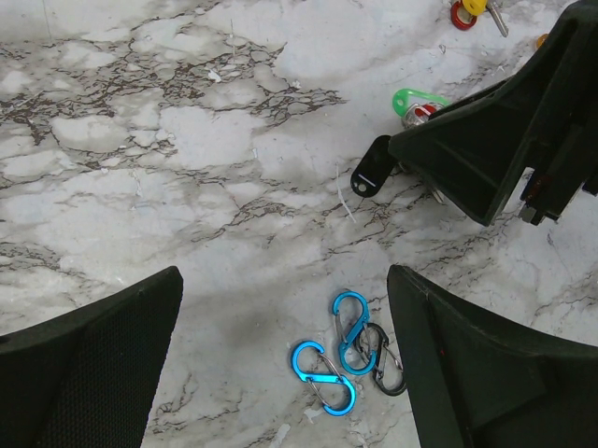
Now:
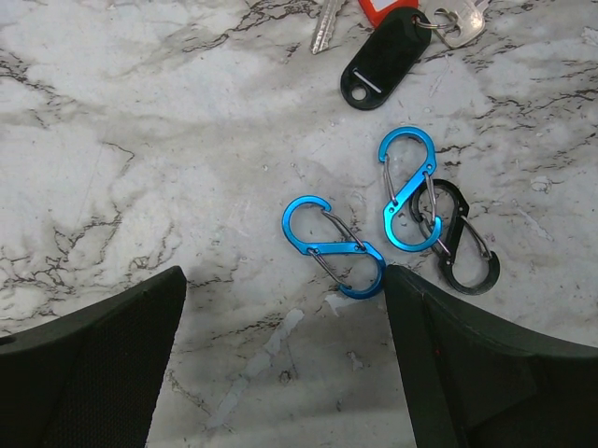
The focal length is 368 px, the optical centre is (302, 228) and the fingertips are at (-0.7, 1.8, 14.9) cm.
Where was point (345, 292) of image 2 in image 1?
[327, 410]
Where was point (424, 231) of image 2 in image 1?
[364, 358]
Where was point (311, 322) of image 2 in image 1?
[296, 431]
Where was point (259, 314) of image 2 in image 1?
[259, 432]
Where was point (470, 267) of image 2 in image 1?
[391, 376]
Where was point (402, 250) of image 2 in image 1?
[352, 374]
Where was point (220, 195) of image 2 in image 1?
[225, 347]
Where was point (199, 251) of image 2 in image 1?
[212, 392]
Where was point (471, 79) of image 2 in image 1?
[383, 254]
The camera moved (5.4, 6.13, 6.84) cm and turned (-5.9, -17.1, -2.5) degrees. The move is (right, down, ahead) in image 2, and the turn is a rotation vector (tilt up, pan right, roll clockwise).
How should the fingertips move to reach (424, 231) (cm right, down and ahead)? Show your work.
Match in image 1: (364, 358)
Lens distortion: small
Corrected for the turn = (364, 358) rotated by (5.9, 17.1, 2.5) degrees = (477, 332)
Shift in y = 332 - 231 = 101 px
Pixels from centre = 332 - 228 = 104 px
Depth = (focal length * move down - pixels from centre * move ahead) / shift = (368 * 6.13 - 104 * 6.84) / 101 = (2255.84 - 711.36) / 101 = 1544.48 / 101 = 15.3 cm
Right of the camera = (x - centre x) * depth / focal length = (424 - 302) * 15.3 / 368 = 5.1 cm
Down from the camera = (y - centre y) * depth / focal length = (231 - 228) * 15.3 / 368 = 0.1 cm
Offset = (right, down, depth) - fingertips = (5.1, 0.1, 15.3) - (-0.7, 1.8, 14.9) = (5.8, -1.7, 0.4) cm
Would the fingertips close on that exact spot? no
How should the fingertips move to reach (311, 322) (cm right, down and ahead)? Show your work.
Match in image 1: (296, 431)
Lens distortion: small
Corrected for the turn = (296, 431) rotated by (5.9, 17.1, 2.5) degrees = (398, 392)
Shift in x = 398 - 311 = 87 px
Pixels from centre = 398 - 302 = 96 px
Depth = (focal length * move right - pixels from centre * move ahead) / shift = (368 * 5.4 - 96 * 6.84) / 87 = (1987.2 - 656.64) / 87 = 1330.56 / 87 = 15.3 cm
Right of the camera = (x - centre x) * depth / focal length = (311 - 302) * 15.3 / 368 = 0.4 cm
Down from the camera = (y - centre y) * depth / focal length = (322 - 228) * 15.3 / 368 = 3.9 cm
Offset = (right, down, depth) - fingertips = (0.4, 3.9, 15.3) - (-0.7, 1.8, 14.9) = (1.1, 2.1, 0.4) cm
Would the fingertips close on that exact spot? maybe
